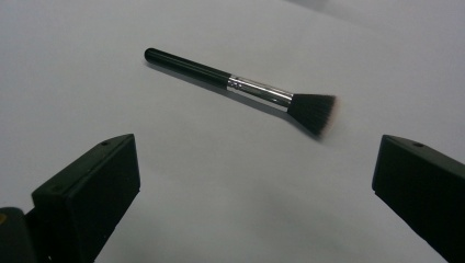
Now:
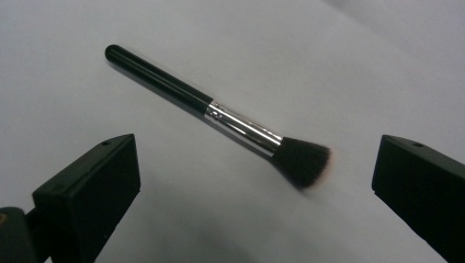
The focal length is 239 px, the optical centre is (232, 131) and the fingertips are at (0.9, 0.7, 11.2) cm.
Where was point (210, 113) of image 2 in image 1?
[231, 84]
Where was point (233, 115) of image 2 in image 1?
[250, 83]
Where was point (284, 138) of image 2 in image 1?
[294, 95]
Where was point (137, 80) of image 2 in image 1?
[170, 74]
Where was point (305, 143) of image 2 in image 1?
[313, 95]
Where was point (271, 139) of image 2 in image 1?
[284, 96]
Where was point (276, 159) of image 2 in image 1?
[290, 114]
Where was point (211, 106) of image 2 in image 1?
[231, 79]
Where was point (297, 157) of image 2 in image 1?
[308, 108]
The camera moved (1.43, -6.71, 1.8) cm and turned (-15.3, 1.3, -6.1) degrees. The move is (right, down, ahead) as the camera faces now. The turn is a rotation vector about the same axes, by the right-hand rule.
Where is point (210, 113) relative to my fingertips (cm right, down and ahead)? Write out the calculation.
Same point in image 1: (231, 84)
Lens distortion: small
Corrected for the turn = (231, 84) rotated by (15.3, -1.3, 6.1) degrees = (234, 12)
Shift in y = 12 - 113 = -101 px
Pixels from centre = 12 - 131 = -119 px
Depth = (focal length * move down - pixels from centre * move ahead) / shift = (239 * (-6.71) - (-119) * 1.8) / (-101) = (-1603.69 - (-214.2)) / (-101) = -1389.49 / (-101) = 13.8 cm
Right of the camera = (x - centre x) * depth / focal length = (210 - 232) * 13.8 / 239 = -1.3 cm
Down from the camera = (y - centre y) * depth / focal length = (113 - 131) * 13.8 / 239 = -1.0 cm
From the fingertips = (right, down, depth) - fingertips = (-1.3, -1.0, 13.8) - (0.9, 0.7, 11.2) = (-2.2, -1.7, 2.6) cm
If I closed now, would that point be between the fingertips? no
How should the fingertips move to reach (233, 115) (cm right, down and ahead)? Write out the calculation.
Same point in image 1: (250, 83)
Lens distortion: small
Corrected for the turn = (250, 83) rotated by (15.3, -1.3, 6.1) degrees = (255, 14)
Shift in y = 14 - 115 = -101 px
Pixels from centre = 14 - 131 = -117 px
Depth = (focal length * move down - pixels from centre * move ahead) / shift = (239 * (-6.71) - (-117) * 1.8) / (-101) = (-1603.69 - (-210.6)) / (-101) = -1393.09 / (-101) = 13.8 cm
Right of the camera = (x - centre x) * depth / focal length = (233 - 232) * 13.8 / 239 = 0.1 cm
Down from the camera = (y - centre y) * depth / focal length = (115 - 131) * 13.8 / 239 = -0.9 cm
From the fingertips = (right, down, depth) - fingertips = (0.1, -0.9, 13.8) - (0.9, 0.7, 11.2) = (-0.8, -1.6, 2.6) cm
If I closed now, would that point be between the fingertips? no
